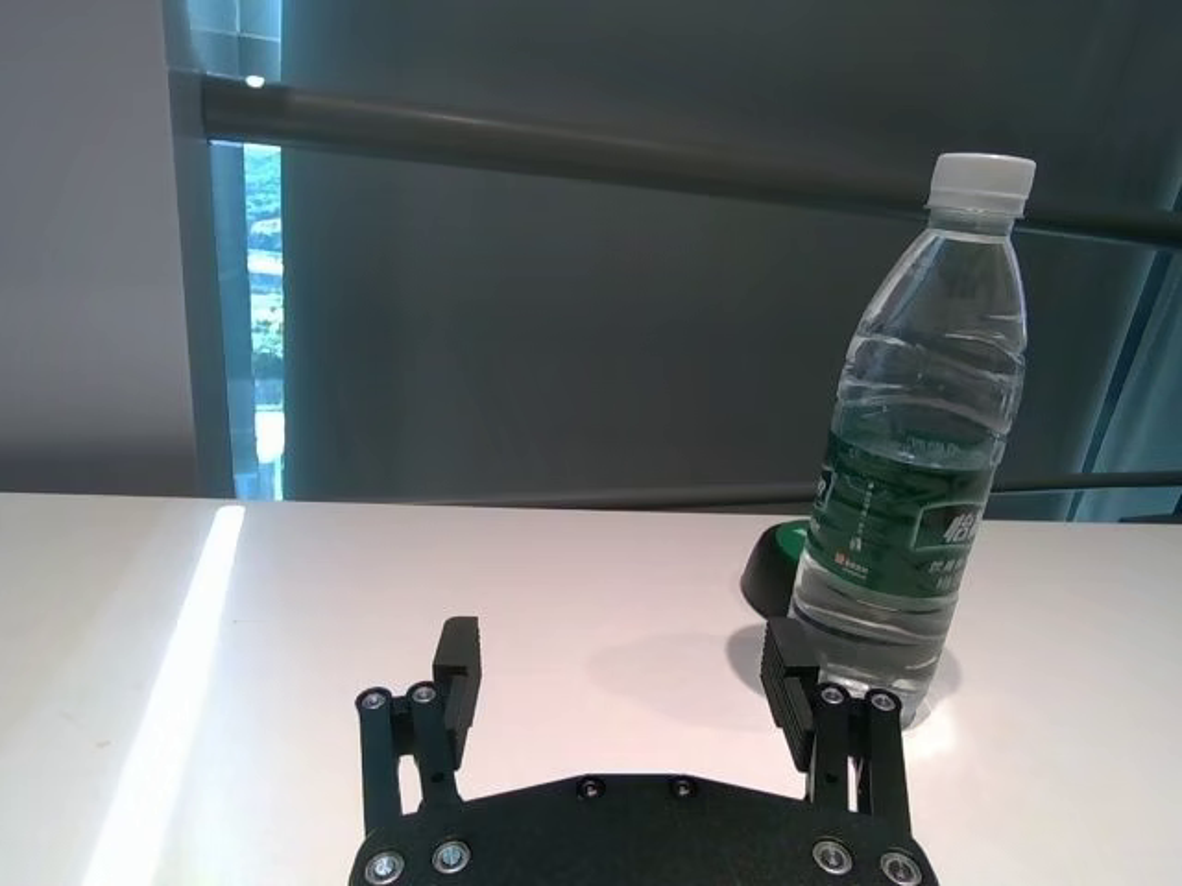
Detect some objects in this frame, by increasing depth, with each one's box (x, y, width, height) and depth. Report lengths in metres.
1. clear plastic water bottle: [790, 153, 244, 569], 0.254 m
2. black and green object: [741, 519, 68, 99], 0.375 m
3. dark metal rail: [201, 78, 981, 171], 0.533 m
4. dark metal rail: [421, 471, 761, 38], 0.877 m

